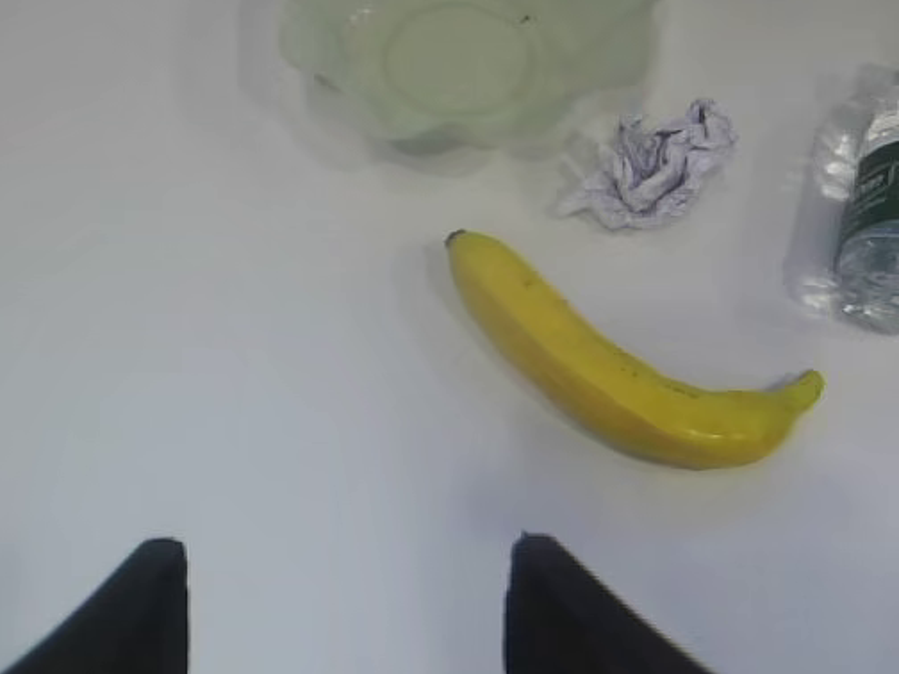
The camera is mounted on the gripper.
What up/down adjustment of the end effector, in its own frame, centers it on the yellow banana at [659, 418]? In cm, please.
The gripper should go 9.2 cm down.
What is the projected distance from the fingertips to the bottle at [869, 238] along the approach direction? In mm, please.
327 mm more.
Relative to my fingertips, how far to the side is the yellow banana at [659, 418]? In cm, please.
About 14.6 cm to the right.
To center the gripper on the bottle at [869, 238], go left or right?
Confirmed: right.
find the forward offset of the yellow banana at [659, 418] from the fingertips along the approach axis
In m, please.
Roughly 0.268 m ahead of the tips.
